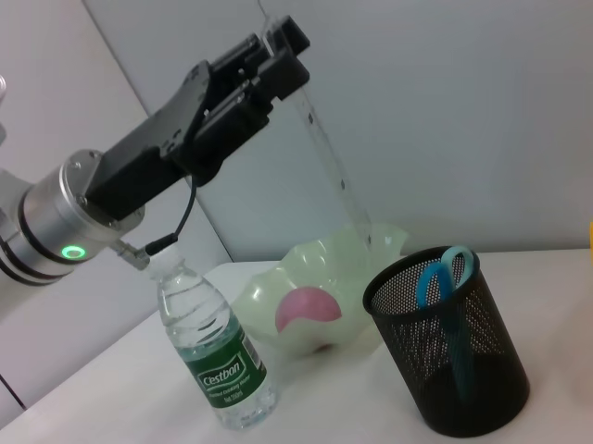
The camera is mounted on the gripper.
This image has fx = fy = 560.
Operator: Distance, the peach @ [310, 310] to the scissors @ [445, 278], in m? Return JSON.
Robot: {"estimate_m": 0.225}
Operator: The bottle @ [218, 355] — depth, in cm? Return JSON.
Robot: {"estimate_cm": 48.3}
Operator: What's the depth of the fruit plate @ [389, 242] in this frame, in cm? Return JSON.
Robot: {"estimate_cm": 62.2}
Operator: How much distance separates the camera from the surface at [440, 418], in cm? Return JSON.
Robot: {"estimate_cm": 38.1}
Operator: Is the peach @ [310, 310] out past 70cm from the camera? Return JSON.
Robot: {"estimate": false}
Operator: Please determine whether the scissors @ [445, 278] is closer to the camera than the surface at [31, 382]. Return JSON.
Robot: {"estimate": true}
